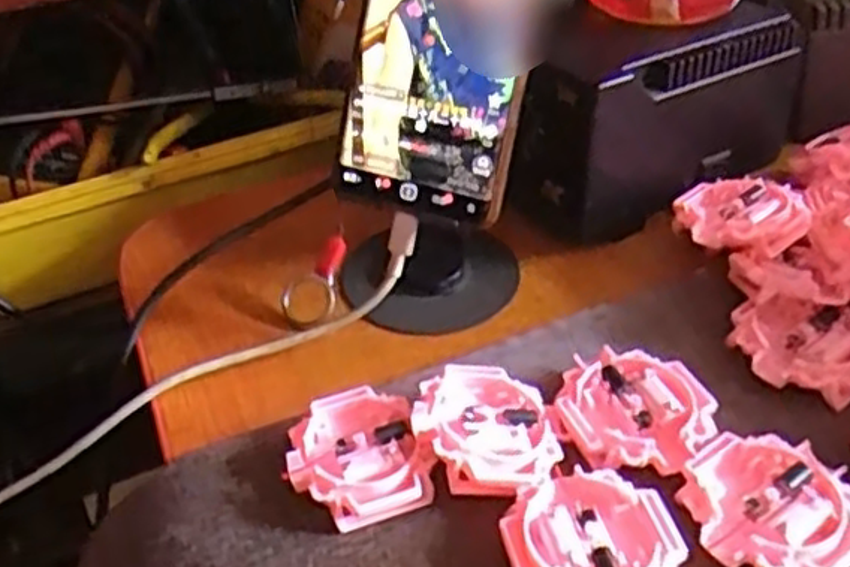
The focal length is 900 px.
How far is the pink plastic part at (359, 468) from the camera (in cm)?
32.5
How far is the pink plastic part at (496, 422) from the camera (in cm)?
32.6
